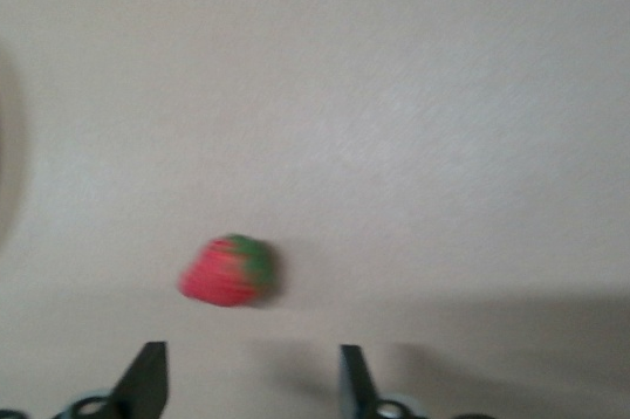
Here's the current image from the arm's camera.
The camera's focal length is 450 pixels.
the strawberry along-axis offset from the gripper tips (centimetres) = 3.4
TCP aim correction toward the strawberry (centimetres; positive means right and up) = (-1.5, 2.5)
